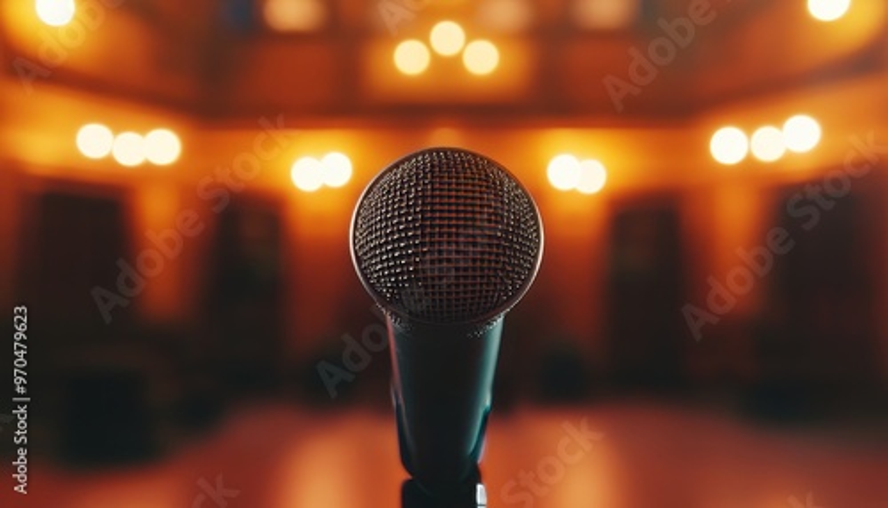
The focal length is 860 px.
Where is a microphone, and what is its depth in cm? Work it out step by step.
Location: (446, 297)
Edge pixels: (439, 489), (450, 148)
Size in pixels = √((450 - 439)² + (489 - 148)²) = 341 px
True size ≈ 4.8 cm
Distance = focal length × true size / size in pixels = 860 × 4.8 / 341 = 12.1 cm
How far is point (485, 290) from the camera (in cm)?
11.9
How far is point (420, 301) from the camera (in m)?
0.119
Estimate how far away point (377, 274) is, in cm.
12.1
